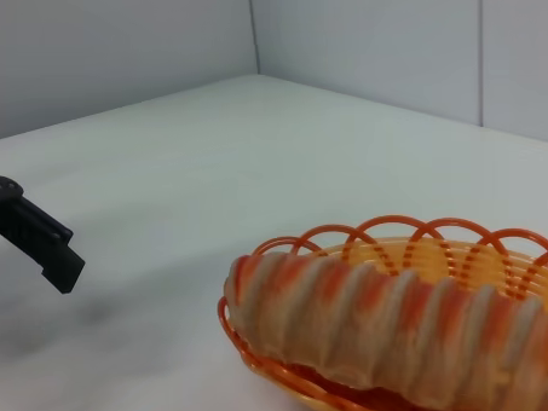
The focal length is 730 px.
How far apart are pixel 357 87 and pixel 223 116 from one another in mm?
154

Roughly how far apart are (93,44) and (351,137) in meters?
0.382

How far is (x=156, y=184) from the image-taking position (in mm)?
637

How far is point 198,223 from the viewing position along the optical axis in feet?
1.788

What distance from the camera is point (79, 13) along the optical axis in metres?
0.873

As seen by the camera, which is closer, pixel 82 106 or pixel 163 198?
pixel 163 198

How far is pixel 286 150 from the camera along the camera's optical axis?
0.677 m

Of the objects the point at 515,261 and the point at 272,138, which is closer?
the point at 515,261

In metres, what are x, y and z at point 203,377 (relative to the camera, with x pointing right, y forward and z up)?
(-0.035, 0.364, -0.085)

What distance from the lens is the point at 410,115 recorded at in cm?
72.9

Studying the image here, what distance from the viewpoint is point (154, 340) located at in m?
0.402

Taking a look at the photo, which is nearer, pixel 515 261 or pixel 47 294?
pixel 515 261

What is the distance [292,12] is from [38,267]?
511mm

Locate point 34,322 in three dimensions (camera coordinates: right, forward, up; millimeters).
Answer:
(-143, 437, -70)

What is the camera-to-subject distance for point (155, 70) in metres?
0.941

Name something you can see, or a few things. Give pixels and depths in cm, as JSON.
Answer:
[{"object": "basket", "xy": [431, 247], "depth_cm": 36.7}]

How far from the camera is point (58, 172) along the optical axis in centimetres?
70.3

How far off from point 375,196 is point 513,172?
10.5cm
